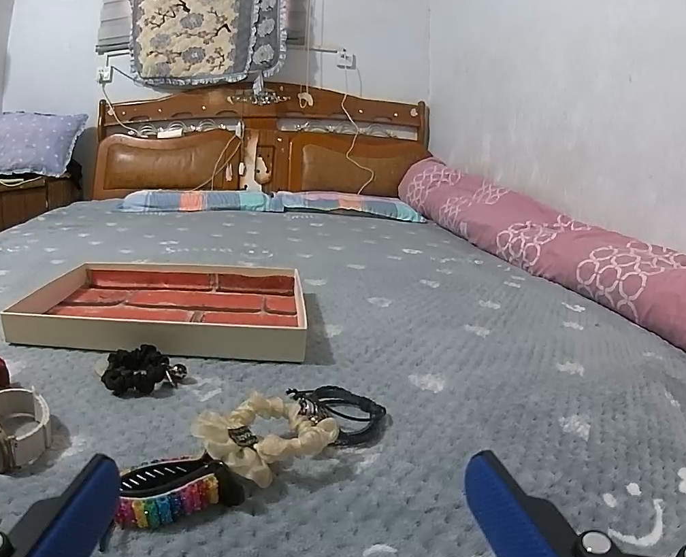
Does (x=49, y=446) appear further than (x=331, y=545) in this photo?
Yes

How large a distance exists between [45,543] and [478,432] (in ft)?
0.964

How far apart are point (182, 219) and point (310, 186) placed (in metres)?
0.840

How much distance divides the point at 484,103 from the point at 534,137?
0.411 meters

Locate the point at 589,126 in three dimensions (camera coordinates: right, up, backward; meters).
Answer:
(0.747, 0.474, -1.051)

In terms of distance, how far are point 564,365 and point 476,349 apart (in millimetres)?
107

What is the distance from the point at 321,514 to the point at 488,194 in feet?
4.911

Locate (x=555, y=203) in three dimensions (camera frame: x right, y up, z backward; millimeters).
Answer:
(690, 259, -1225)

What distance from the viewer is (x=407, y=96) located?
2227mm

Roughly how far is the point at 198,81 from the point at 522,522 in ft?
7.532

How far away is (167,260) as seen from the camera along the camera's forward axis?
745mm

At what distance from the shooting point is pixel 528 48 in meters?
1.300

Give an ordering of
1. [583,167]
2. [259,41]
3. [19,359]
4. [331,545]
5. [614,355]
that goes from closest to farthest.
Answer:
[331,545]
[19,359]
[614,355]
[583,167]
[259,41]

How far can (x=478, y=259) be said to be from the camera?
3.468 ft

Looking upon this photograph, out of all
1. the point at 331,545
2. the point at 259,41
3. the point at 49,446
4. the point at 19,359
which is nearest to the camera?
the point at 331,545

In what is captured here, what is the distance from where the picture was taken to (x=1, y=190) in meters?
1.540

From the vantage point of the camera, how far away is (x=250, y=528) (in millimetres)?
181

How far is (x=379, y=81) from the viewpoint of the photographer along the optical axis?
2.181m

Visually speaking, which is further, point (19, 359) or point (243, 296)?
point (243, 296)

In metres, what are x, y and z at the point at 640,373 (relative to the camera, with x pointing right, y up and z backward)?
(0.375, -0.100, -0.416)

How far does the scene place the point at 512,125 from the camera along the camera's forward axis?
1464 mm

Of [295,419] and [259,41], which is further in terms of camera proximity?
[259,41]

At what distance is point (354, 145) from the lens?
211.7 cm
